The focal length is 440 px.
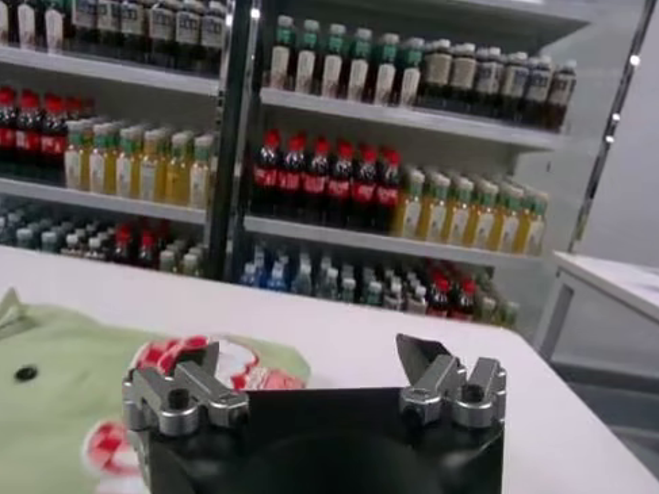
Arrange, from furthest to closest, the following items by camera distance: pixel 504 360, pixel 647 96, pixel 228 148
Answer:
pixel 647 96, pixel 228 148, pixel 504 360

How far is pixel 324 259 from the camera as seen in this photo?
1428mm

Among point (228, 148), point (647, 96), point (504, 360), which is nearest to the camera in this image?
point (504, 360)

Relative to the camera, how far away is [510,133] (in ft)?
4.158

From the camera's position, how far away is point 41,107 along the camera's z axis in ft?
3.968

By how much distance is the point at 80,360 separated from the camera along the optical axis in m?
0.344

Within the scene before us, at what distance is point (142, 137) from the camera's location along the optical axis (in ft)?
4.116

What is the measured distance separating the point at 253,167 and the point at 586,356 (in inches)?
71.24

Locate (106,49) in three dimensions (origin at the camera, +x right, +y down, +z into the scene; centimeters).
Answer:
(-62.1, -54.9, 118.7)

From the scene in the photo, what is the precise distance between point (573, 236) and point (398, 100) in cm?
60.8

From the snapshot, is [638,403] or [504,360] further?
[638,403]

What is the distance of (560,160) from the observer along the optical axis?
4.357ft

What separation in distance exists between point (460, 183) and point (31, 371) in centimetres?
117.5

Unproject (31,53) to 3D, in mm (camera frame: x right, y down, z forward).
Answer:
(-804, -522, 1137)

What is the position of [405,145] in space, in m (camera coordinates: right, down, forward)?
(0.260, -0.352, 1.561)

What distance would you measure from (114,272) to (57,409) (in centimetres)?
27.7

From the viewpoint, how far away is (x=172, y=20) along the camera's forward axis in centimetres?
118.7

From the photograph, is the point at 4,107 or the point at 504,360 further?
the point at 4,107

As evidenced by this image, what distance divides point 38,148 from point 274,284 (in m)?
0.782

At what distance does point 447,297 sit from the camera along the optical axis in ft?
4.433

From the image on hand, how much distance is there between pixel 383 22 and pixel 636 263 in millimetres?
1497

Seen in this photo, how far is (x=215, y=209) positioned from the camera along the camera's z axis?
1.171 metres

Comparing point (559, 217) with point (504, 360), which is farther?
point (559, 217)
